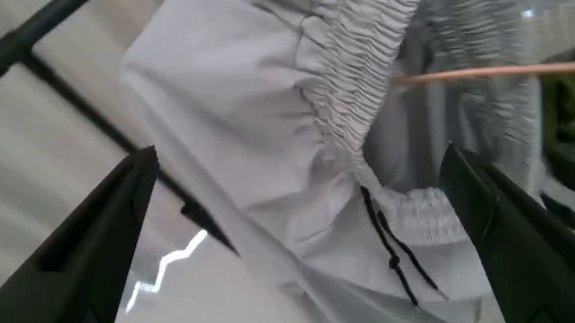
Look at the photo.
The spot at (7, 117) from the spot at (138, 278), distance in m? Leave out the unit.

0.862

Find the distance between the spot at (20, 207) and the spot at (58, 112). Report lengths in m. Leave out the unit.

0.376

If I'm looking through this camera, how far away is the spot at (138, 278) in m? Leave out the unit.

1.579

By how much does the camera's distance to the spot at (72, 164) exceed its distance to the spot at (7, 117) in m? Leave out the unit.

0.172

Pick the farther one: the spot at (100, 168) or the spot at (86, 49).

spot at (100, 168)

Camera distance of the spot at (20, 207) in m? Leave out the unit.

1.183

